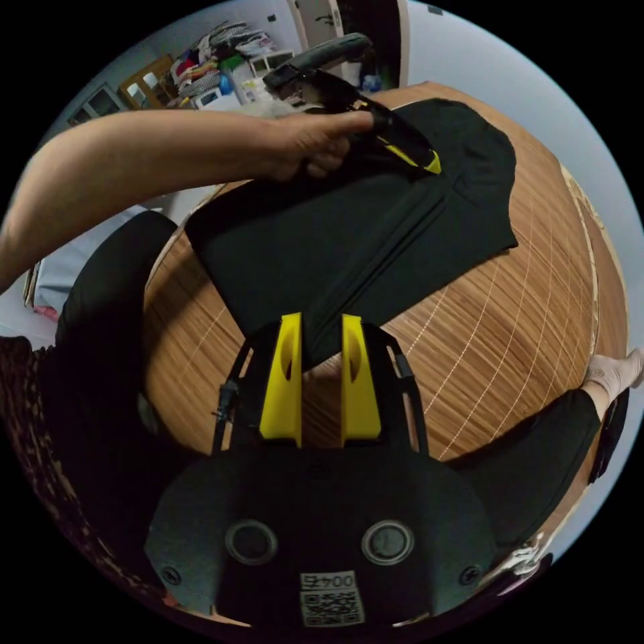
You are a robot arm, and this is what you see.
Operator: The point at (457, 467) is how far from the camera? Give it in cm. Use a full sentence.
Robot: Seen from the camera, the point at (457, 467) lies at a depth of 17.8 centimeters.
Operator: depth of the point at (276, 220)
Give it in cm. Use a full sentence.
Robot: The distance from the camera to the point at (276, 220) is 22.6 centimeters.
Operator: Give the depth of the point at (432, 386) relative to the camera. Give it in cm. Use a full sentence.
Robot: The point at (432, 386) lies at roughly 20.3 centimeters from the camera.
